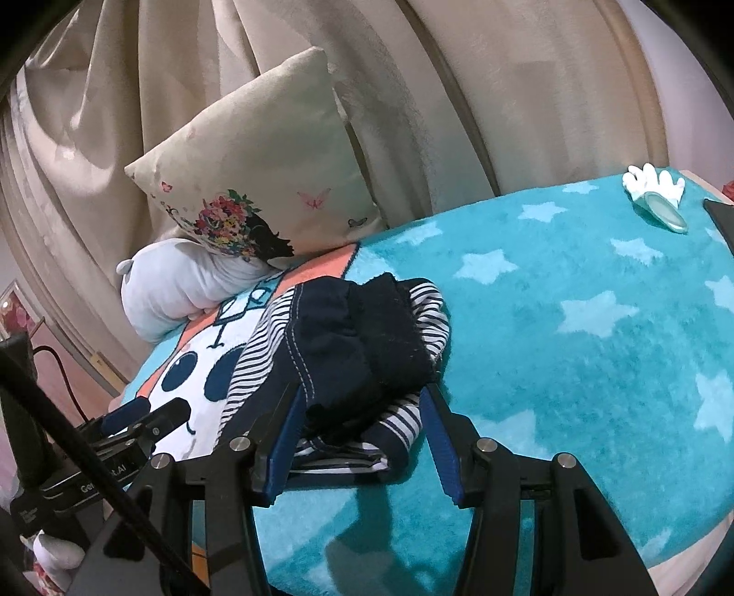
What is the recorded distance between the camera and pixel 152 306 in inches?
18.31

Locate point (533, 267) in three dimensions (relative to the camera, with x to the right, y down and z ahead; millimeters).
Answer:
(142, -39, 199)

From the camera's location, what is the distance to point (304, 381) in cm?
14.8

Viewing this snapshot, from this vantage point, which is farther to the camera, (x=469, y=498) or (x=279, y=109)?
(x=279, y=109)

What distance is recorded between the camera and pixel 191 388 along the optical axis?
1.049ft

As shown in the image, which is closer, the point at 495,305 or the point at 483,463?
the point at 483,463

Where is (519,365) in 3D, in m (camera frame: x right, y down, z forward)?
(0.094, 0.030, 0.148)

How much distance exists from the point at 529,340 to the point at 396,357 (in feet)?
0.293

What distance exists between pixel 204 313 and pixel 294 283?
0.892 feet

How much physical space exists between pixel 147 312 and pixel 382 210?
0.518m

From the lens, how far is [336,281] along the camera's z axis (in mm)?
205

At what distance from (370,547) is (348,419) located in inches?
2.84

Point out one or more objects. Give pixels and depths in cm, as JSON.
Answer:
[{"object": "folded navy-and-striped cotton pants", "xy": [349, 353], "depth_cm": 15.4}]

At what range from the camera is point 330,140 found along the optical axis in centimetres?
27.0

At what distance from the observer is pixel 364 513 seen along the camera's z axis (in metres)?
0.124

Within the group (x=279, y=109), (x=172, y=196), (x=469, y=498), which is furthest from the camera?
(x=172, y=196)

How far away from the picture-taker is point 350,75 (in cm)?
24.9

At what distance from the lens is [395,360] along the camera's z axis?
143mm
